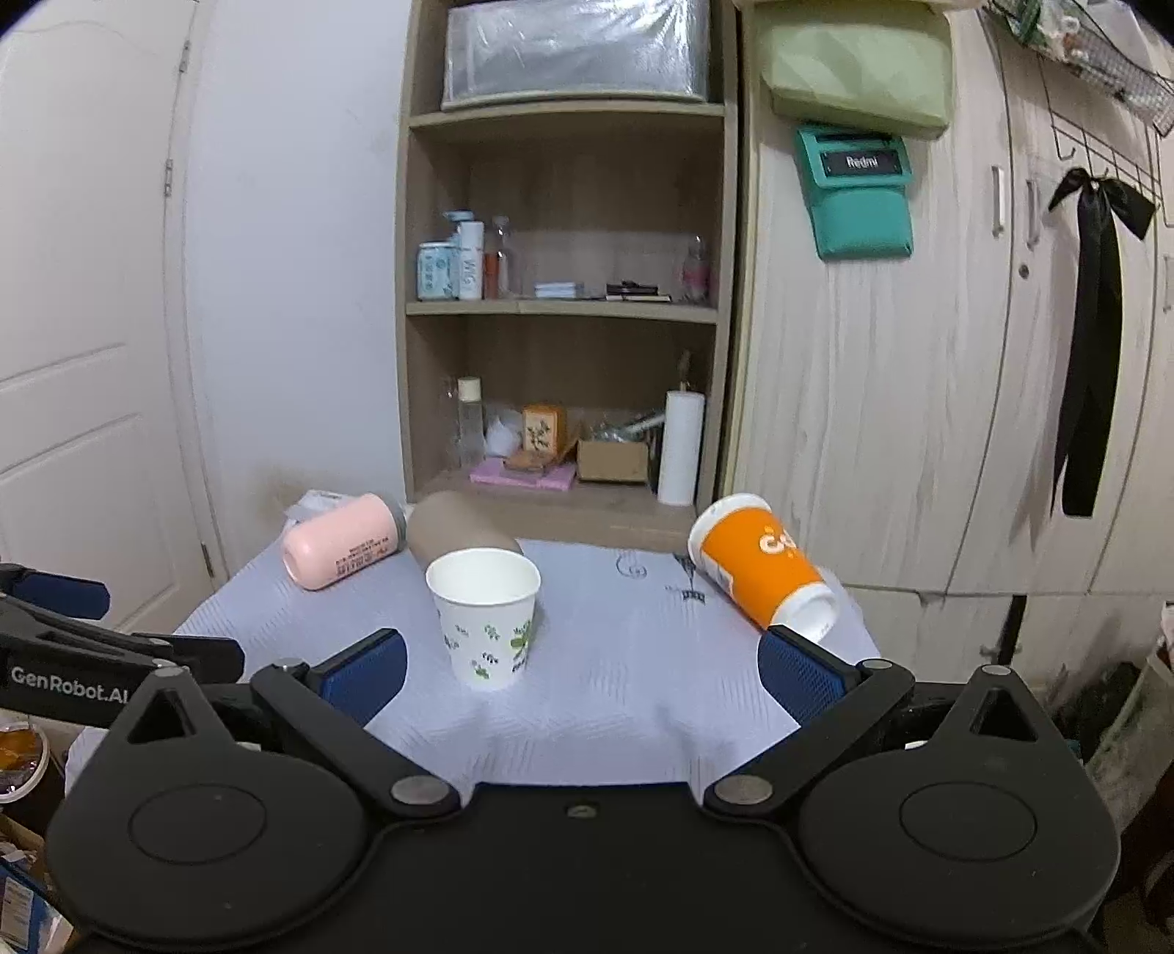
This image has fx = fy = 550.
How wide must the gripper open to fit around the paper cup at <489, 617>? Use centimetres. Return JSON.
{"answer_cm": 6.7}

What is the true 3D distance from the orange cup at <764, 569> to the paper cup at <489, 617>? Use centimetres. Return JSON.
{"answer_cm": 22.1}

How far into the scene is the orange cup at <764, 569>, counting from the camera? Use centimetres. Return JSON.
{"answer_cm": 41.4}

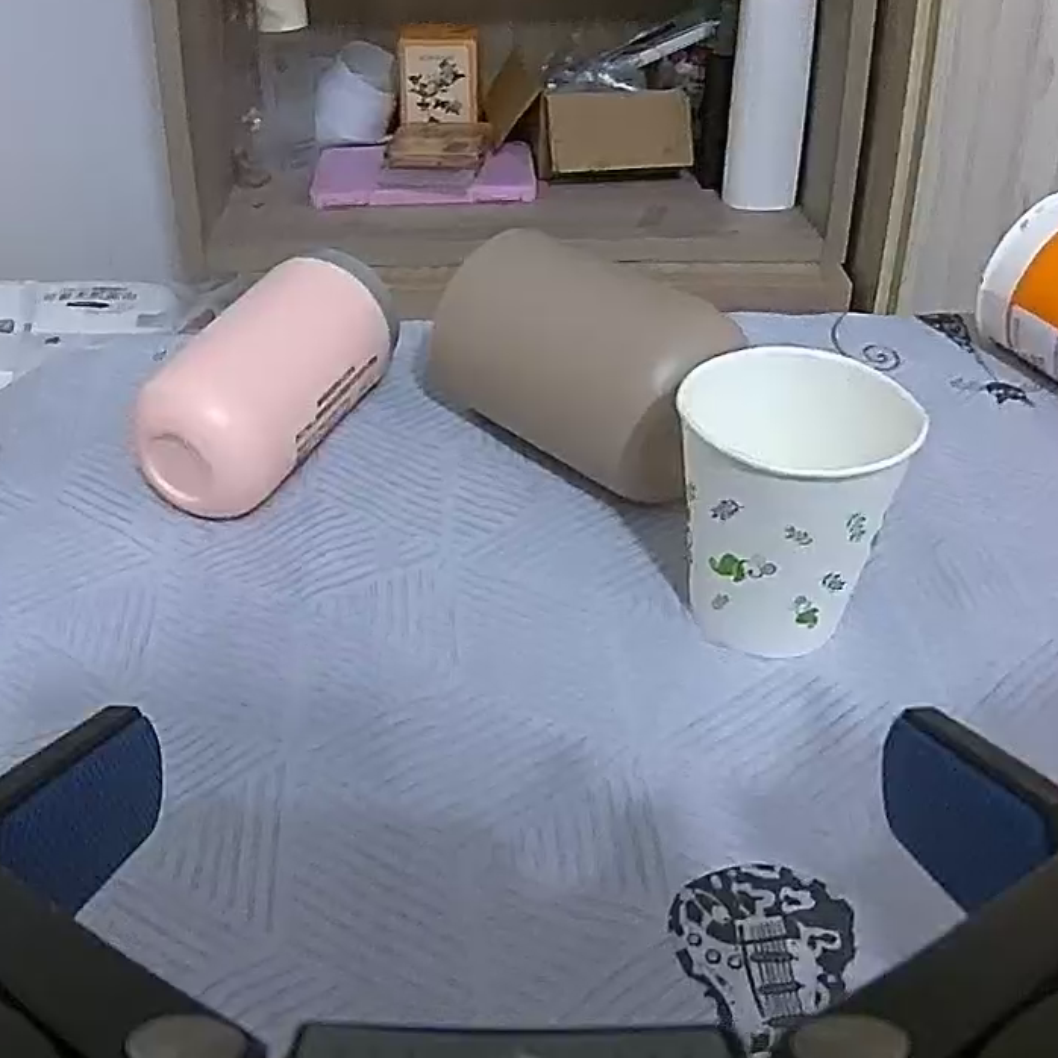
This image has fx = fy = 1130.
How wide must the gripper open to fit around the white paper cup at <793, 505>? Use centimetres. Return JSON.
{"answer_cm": 6.1}

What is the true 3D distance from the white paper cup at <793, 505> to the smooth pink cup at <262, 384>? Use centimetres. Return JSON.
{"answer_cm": 18.8}

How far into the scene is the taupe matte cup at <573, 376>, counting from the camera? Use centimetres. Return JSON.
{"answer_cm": 39.1}

